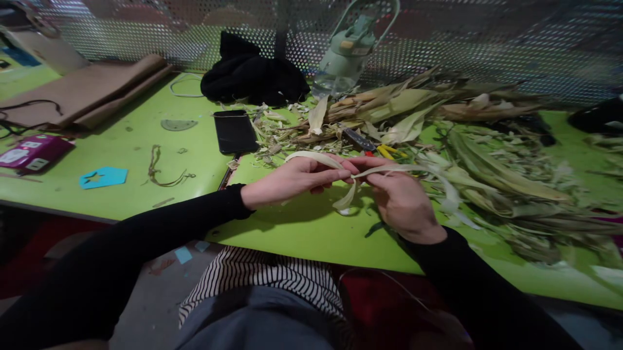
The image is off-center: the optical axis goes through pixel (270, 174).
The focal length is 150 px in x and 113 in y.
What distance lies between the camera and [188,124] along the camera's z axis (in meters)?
0.365

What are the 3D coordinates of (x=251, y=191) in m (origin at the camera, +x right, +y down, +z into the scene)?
(-0.021, 0.026, 0.174)

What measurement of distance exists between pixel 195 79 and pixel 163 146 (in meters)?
0.344

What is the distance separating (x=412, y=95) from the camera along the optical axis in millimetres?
329

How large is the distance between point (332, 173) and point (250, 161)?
0.167 metres

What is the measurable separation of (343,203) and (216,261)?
0.460m

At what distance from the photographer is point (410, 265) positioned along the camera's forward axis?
0.712 ft

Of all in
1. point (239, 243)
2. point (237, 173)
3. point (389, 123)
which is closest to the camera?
point (239, 243)

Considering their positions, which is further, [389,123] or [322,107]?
[389,123]

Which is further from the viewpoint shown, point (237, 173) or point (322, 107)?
point (322, 107)

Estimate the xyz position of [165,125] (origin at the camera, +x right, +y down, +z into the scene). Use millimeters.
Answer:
(-246, -151, 364)

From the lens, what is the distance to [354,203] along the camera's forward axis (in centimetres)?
26.2

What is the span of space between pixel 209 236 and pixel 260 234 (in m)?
0.077

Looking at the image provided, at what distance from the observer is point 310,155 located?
0.194 meters

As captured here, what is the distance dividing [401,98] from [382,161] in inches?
11.00

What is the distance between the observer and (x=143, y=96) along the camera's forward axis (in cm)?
41.3

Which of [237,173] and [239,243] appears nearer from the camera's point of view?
[239,243]

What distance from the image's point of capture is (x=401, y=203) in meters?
0.158

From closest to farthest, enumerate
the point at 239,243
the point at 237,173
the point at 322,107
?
the point at 239,243 < the point at 237,173 < the point at 322,107

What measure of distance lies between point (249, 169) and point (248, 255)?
371 mm

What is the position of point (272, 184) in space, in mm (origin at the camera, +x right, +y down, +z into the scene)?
(4, 16, 174)

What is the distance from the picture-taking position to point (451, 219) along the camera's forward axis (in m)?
0.255

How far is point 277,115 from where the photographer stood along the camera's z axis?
37.3 centimetres
